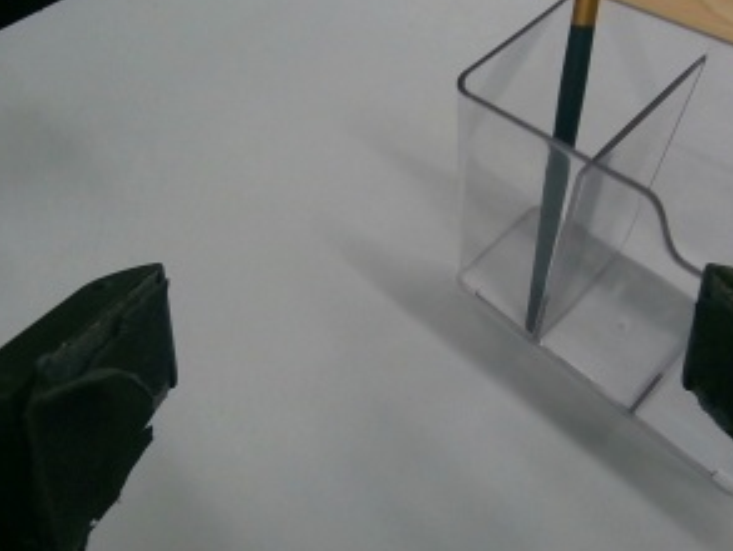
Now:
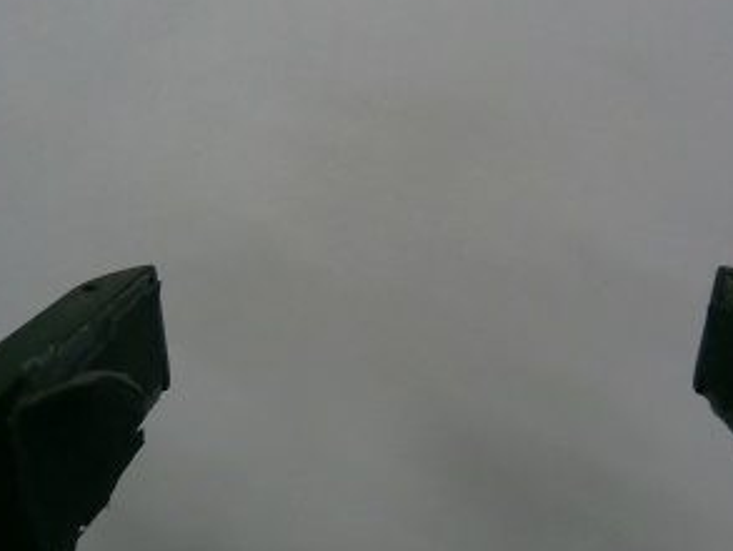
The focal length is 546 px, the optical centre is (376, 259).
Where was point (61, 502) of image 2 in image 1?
on the gripper
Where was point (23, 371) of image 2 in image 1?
on the gripper
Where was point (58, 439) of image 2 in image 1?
on the gripper
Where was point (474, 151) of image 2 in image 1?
out of view
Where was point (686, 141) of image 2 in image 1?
out of view
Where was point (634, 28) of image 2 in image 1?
out of view
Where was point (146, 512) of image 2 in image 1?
out of view
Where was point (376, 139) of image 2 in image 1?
out of view
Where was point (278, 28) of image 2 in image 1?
out of view
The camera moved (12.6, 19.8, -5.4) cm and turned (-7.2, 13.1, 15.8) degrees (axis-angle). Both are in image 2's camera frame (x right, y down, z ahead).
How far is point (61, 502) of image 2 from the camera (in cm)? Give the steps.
In image 1: it moves with the camera, so can't triangulate
Depth ≈ 6.3 cm
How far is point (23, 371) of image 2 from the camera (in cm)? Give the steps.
In image 1: it moves with the camera, so can't triangulate
Depth ≈ 5.9 cm
